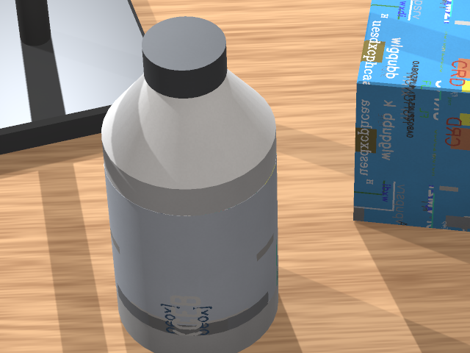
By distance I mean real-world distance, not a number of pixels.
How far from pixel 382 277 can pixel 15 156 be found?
6.81 inches

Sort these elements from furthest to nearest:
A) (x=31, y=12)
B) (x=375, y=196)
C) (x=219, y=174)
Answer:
(x=31, y=12) → (x=375, y=196) → (x=219, y=174)

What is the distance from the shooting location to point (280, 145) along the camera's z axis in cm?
84.4

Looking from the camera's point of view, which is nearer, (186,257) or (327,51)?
(186,257)

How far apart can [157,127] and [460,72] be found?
13.6cm

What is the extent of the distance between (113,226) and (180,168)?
0.177 ft

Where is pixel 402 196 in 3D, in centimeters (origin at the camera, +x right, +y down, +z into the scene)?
(6.9, 0.8, 79.5)

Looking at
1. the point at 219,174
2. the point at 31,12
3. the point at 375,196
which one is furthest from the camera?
the point at 31,12

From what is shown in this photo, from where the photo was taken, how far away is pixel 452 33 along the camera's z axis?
77.6 cm

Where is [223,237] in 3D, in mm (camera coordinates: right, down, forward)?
(-4, 23, 712)

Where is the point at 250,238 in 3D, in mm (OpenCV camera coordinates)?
(6, 23, 721)

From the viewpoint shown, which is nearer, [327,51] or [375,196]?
[375,196]

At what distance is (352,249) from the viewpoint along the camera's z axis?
798 millimetres

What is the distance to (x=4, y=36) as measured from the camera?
88.0cm

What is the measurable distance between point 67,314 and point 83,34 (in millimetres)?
158

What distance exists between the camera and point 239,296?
0.74 meters

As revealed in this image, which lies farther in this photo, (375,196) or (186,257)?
(375,196)

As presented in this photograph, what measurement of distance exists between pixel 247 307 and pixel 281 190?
0.303ft

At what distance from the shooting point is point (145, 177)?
0.69m

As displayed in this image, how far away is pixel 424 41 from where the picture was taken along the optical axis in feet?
2.54

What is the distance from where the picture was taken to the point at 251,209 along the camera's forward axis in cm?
71.2

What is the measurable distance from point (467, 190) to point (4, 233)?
0.19 m

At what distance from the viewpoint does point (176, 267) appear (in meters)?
0.72
